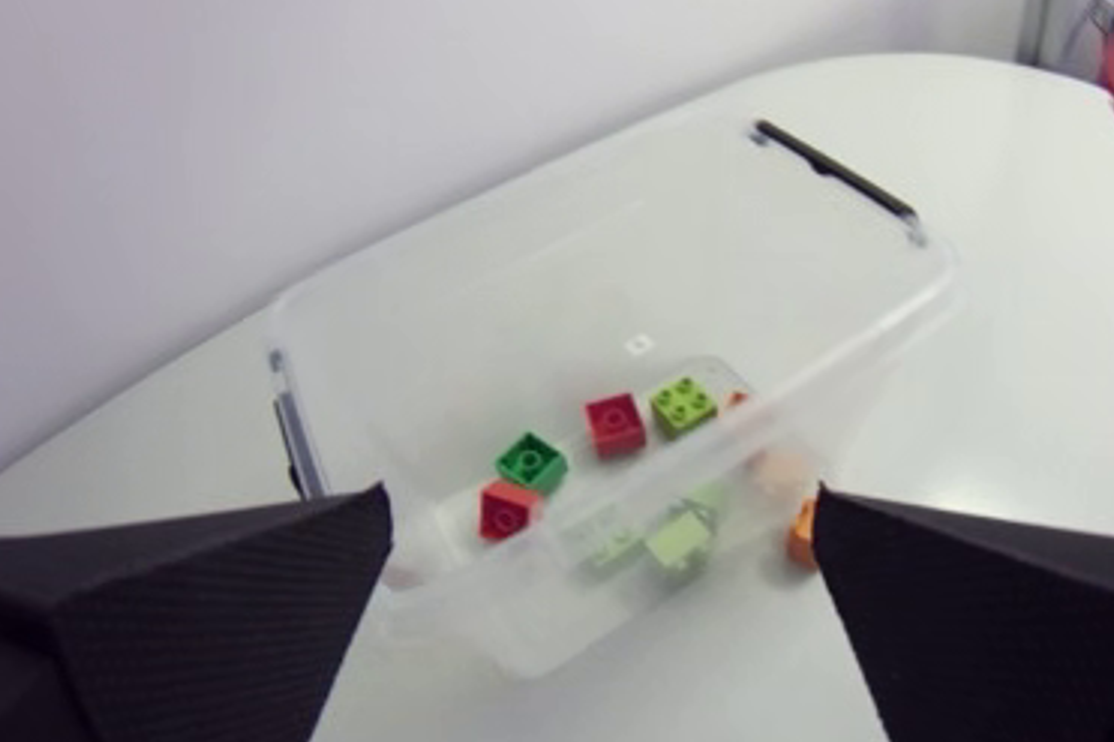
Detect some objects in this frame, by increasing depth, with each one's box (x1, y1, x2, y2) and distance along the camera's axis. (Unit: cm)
- green toy brick: [565, 508, 643, 577], 21.5 cm
- lime green toy brick: [643, 511, 715, 577], 31.0 cm
- orange toy brick: [748, 448, 814, 499], 31.5 cm
- lime green toy brick: [495, 433, 568, 496], 41.5 cm
- lime green toy brick: [652, 376, 718, 439], 42.2 cm
- clear plastic container: [267, 114, 955, 676], 46.0 cm

